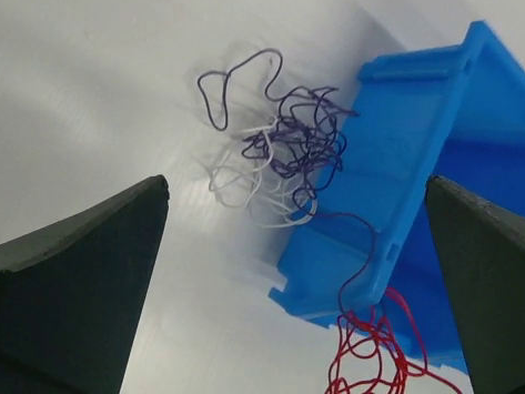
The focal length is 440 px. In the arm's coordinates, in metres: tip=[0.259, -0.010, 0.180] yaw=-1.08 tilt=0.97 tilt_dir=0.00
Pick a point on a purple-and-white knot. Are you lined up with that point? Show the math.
Purple-and-white knot: pixel (286, 144)
Going straight down, the gripper lands at: (152, 145)
Offset right in the image ~ 0.105 m
Offset up in the image ~ -0.005 m
Image right, in the arm's axes = (cos(yaw), sin(yaw)) = (cos(-1.08), sin(-1.08)) = (0.471, -0.882)
Image up, in the arm's axes = (-sin(yaw), cos(yaw)) = (0.882, 0.471)
Move = offset right * image right + offset up * image up = 0.105 * (0.471, -0.882) + (-0.005) * (0.882, 0.471) = (0.045, -0.095) m
Target = tip + move = (0.259, -0.010) + (0.045, -0.095) = (0.304, -0.105) m
Distance to move = sqrt(0.045**2 + (-0.095)**2) = 0.105 m
Lined up (within 0.02 m)? 0.105 >= 0.02, so no
